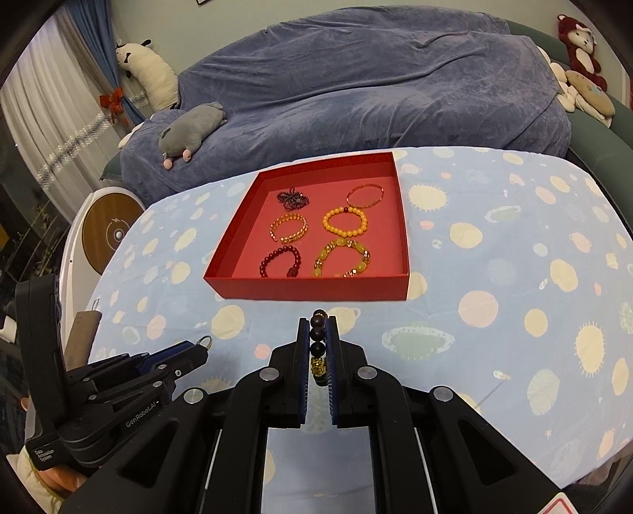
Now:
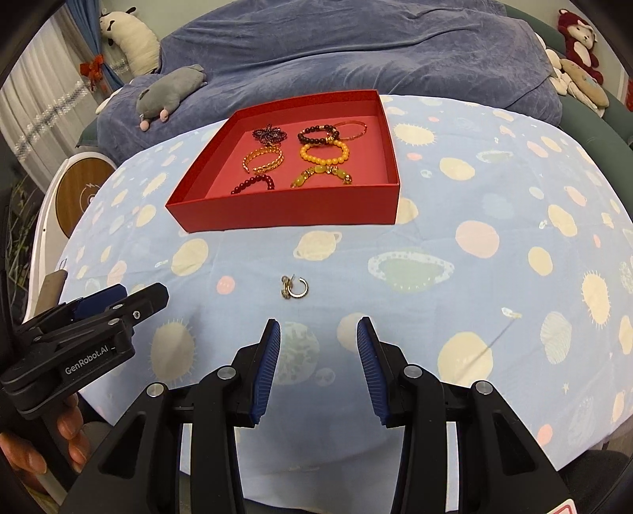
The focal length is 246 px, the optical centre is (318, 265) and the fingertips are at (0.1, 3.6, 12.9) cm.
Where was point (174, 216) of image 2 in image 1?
[211, 285]
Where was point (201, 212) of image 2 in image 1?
[236, 284]
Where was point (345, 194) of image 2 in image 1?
[363, 282]
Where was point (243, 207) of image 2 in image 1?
[274, 286]
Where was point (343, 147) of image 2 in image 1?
[362, 216]
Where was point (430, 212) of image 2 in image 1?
[438, 286]
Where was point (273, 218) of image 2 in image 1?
[301, 295]
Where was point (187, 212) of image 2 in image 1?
[222, 283]
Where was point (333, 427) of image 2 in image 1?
[350, 465]
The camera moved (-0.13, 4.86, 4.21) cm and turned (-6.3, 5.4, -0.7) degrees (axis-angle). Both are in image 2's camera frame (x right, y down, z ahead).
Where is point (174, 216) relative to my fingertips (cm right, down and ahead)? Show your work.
Same point in image 1: (211, 285)
Lens distortion: too large to triangulate
Depth ≈ 24.0 cm
Right of the camera ≈ -16.2 cm
Down from the camera ≈ -5.6 cm
Offset = (right, down, depth) - fingertips = (-16.2, -5.6, 24.0) - (0.1, 3.6, 12.9) = (-16.3, -9.2, 11.1) cm
Between the fingers? no
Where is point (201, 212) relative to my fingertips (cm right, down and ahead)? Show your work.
Same point in image 1: (236, 284)
Lens distortion: too large to triangulate
Depth ≈ 23.2 cm
Right of the camera ≈ -12.1 cm
Down from the camera ≈ -5.6 cm
Offset = (right, down, depth) - fingertips = (-12.1, -5.6, 23.2) - (0.1, 3.6, 12.9) = (-12.2, -9.2, 10.3) cm
Between the fingers? no
